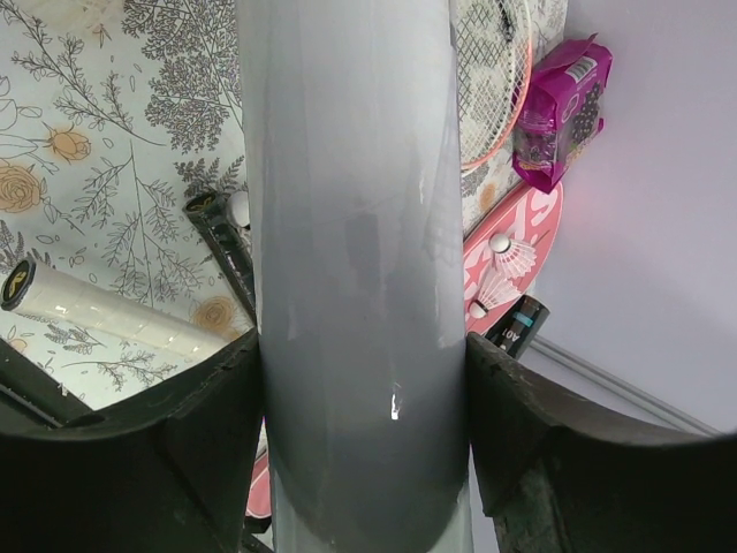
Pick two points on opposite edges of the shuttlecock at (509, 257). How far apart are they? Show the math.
Actual size ≈ 5.4 cm
Edge pixels: (503, 274), (516, 241)
Apparent size = √((516 - 503)² + (274 - 241)²) = 35 px
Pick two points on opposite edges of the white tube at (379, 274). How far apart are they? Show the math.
Actual size ≈ 5.6 cm
Edge pixels: (257, 280), (462, 271)
Apparent size = √((462 - 257)² + (280 - 271)²) = 205 px
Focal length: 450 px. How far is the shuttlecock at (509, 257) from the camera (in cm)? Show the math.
Distance from the camera = focal length × actual size / apparent size = 450 × 5.4 / 35 = 69.4 cm
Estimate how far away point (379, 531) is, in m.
0.11
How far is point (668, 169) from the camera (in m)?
0.63
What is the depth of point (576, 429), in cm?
7.0
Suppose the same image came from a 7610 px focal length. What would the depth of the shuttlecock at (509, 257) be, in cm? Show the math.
Distance from the camera = focal length × actual size / apparent size = 7610 × 5.4 / 35 = 1174.1 cm
